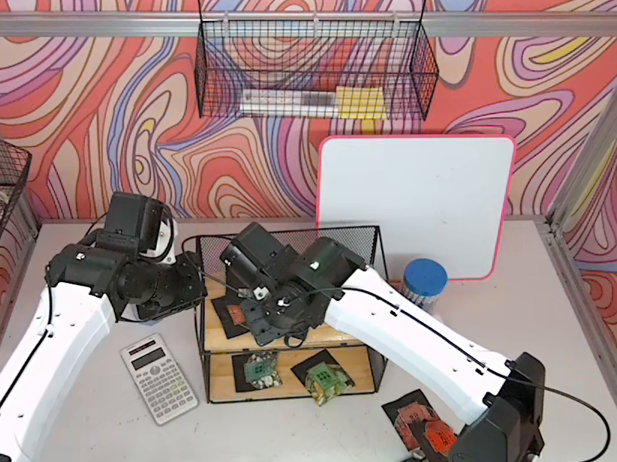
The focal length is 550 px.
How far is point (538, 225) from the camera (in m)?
1.233
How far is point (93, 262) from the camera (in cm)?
55.5
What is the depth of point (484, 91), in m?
1.036
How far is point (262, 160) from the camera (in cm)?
114.8
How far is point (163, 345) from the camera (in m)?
1.011
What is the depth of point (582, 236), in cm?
118.2
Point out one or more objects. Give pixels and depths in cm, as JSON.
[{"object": "white strip box in basket", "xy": [255, 105], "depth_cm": 83.6}, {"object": "white scientific calculator", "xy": [156, 375], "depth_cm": 97.1}, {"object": "white board pink frame", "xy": [447, 201], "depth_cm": 99.8}]
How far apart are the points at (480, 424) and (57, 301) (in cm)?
40.9
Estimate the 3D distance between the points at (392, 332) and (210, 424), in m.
0.489
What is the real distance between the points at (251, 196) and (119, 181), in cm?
28.6
